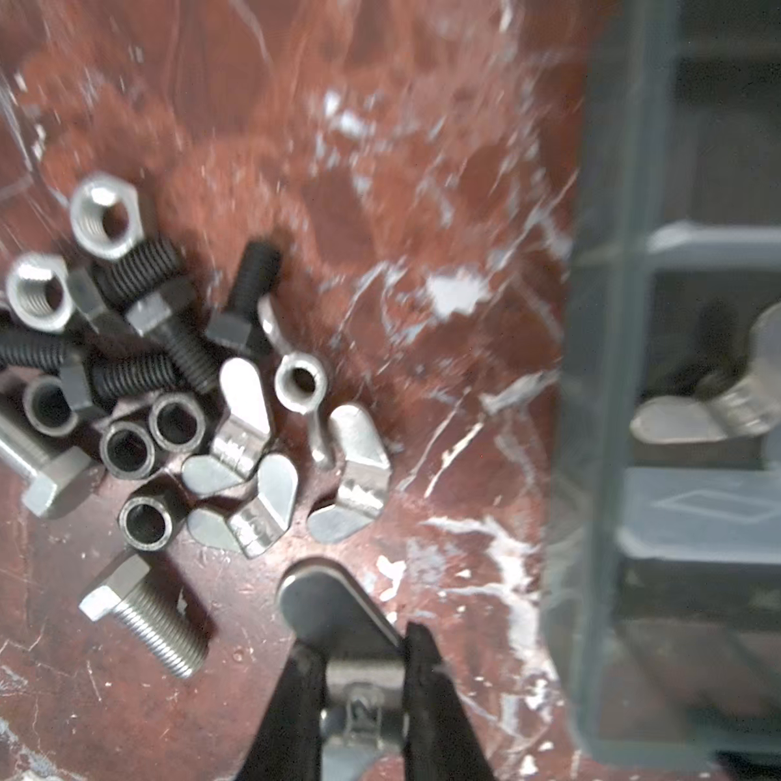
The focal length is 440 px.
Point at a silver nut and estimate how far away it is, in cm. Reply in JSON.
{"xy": [107, 209], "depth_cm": 15.4}
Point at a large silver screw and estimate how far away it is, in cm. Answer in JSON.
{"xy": [120, 592], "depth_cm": 15.6}
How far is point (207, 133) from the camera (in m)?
0.15
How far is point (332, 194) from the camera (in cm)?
15.0
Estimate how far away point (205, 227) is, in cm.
15.4
